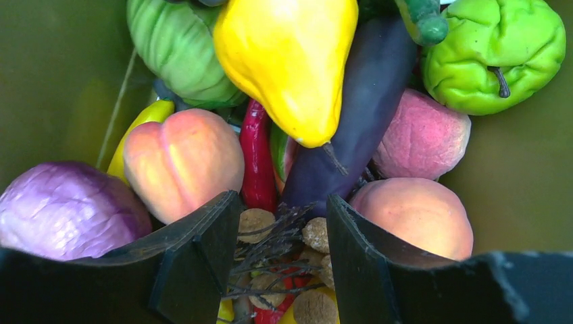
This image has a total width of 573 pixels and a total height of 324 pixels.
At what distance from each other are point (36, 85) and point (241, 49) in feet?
0.37

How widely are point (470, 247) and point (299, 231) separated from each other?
99 millimetres

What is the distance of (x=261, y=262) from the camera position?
0.578 feet

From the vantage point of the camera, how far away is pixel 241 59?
136 mm

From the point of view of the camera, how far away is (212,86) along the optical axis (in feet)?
0.60

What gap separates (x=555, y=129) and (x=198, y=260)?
18.1 centimetres

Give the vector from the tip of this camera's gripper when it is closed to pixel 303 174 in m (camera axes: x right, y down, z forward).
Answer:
(0.013, -0.011, 0.033)

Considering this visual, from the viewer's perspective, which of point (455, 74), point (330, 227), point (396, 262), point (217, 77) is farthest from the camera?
point (217, 77)

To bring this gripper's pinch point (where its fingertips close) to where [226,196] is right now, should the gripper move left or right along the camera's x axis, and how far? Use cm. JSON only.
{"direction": "left", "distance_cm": 2.4}

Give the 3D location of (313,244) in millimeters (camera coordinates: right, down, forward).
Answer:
(14, 47, 175)

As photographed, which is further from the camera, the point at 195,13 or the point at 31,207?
the point at 195,13

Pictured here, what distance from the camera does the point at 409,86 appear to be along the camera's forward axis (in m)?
0.20

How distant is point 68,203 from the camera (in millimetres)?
132

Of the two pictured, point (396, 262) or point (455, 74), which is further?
point (455, 74)

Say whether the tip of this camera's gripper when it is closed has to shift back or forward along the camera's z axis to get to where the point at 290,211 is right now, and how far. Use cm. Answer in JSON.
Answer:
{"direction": "forward", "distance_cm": 2.9}

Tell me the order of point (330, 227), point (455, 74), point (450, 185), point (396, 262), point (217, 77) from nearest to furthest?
point (396, 262)
point (330, 227)
point (455, 74)
point (217, 77)
point (450, 185)

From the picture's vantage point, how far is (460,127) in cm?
18.5

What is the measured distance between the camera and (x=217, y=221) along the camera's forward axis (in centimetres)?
11.0

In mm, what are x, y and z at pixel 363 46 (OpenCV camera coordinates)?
(41, -67, 164)

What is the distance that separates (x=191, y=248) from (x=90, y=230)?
0.08 m

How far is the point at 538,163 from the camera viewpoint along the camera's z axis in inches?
6.00

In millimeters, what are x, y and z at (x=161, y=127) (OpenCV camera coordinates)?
(-75, -22, 170)

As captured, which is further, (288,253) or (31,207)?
(288,253)

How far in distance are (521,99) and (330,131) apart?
0.11 meters

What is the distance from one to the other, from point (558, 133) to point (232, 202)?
0.547ft

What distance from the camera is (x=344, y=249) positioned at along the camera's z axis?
9.5 centimetres

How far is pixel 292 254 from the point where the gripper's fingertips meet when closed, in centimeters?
5.2
